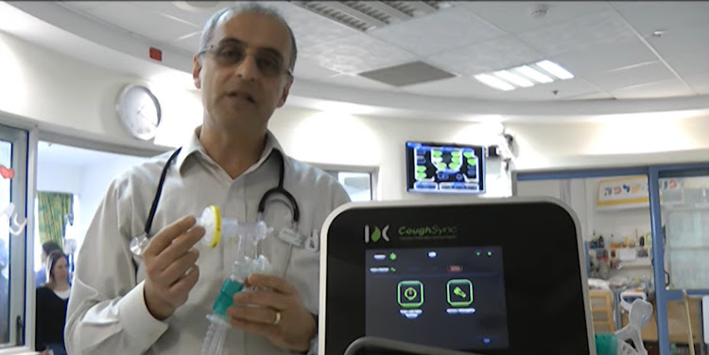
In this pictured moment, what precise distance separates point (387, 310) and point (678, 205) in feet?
19.6

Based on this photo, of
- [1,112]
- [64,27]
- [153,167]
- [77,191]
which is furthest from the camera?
[77,191]

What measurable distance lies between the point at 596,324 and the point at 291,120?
1566 millimetres

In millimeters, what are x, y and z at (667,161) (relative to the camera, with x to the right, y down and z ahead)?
(2901, -149, 5871)

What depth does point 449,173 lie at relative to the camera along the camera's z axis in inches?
239

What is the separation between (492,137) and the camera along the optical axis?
602 centimetres

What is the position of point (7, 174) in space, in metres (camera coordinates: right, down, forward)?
(-1.09, -0.01, 1.99)

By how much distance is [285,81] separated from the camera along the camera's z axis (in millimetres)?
738

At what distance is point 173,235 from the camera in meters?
0.71

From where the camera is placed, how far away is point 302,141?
306 centimetres

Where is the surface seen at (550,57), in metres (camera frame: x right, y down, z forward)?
(0.18, -0.11, 0.57)

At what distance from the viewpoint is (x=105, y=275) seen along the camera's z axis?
890 mm

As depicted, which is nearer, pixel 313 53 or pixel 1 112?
pixel 313 53

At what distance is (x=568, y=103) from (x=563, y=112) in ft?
0.08

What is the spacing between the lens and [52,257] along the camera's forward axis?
147 inches

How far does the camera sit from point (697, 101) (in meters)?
1.08

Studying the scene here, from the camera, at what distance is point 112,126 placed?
193 centimetres

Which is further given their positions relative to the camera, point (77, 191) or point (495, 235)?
point (77, 191)

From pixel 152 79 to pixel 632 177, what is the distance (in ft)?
19.7

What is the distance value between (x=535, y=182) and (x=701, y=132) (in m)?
3.41

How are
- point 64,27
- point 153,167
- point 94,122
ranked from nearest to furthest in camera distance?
point 64,27, point 153,167, point 94,122

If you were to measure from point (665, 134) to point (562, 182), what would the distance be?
3.95 feet
